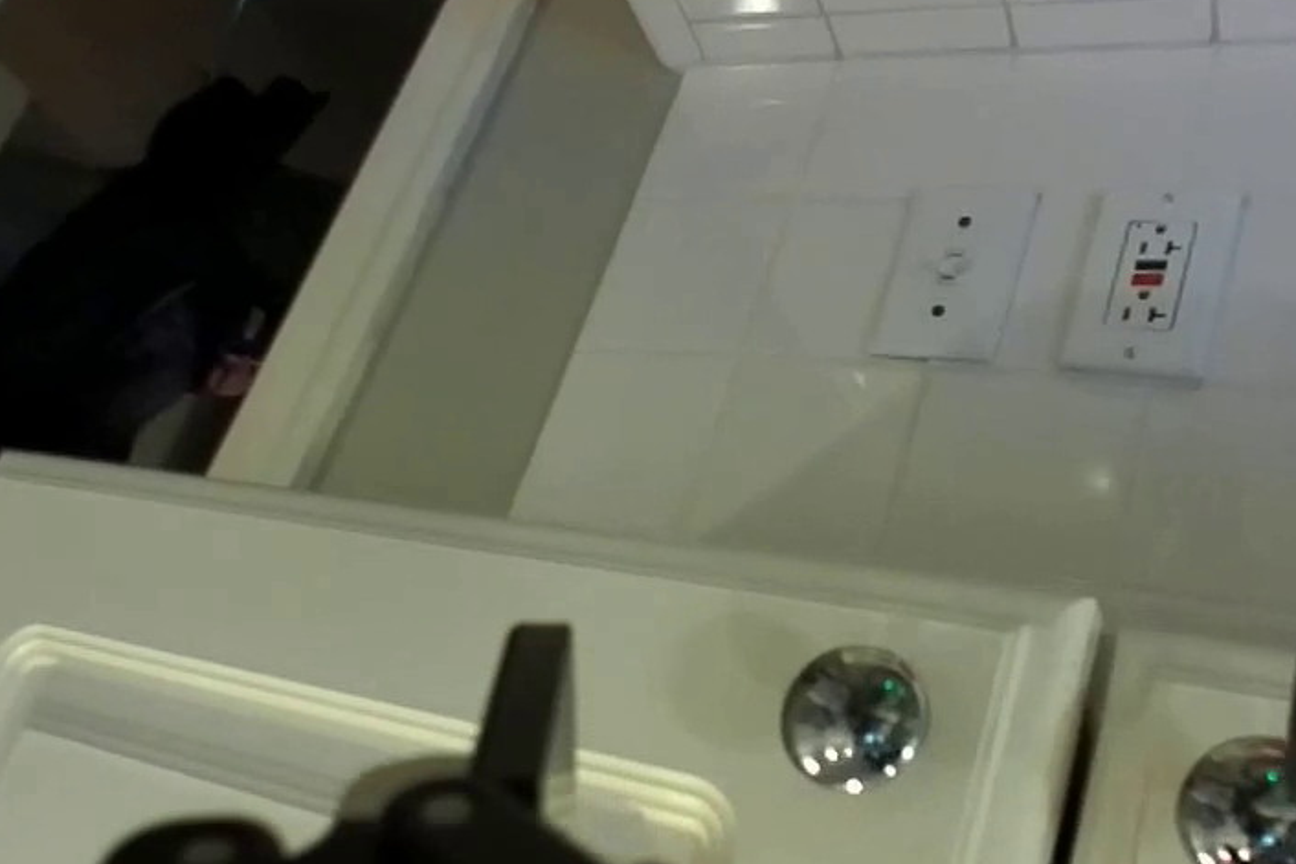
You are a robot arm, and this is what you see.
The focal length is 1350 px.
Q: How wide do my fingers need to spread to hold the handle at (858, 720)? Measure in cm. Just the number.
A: 3.1
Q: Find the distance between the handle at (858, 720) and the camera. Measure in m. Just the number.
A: 0.276
